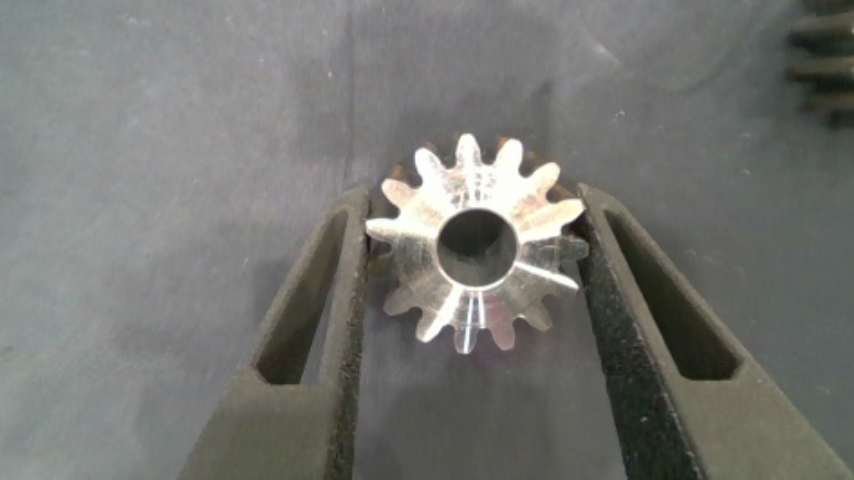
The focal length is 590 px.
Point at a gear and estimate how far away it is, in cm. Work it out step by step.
Pixel: (466, 286)
Edge pixels: (467, 134), (484, 328)
Apparent size = sqrt((484 - 467)**2 + (328 - 134)**2) = 195 px
Real size ~ 3.7 cm
Distance = focal length * real size / apparent size = 590 * 3.7 / 195 = 11.2 cm
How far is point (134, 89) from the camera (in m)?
0.141
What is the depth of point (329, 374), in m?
0.077
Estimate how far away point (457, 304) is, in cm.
10.9
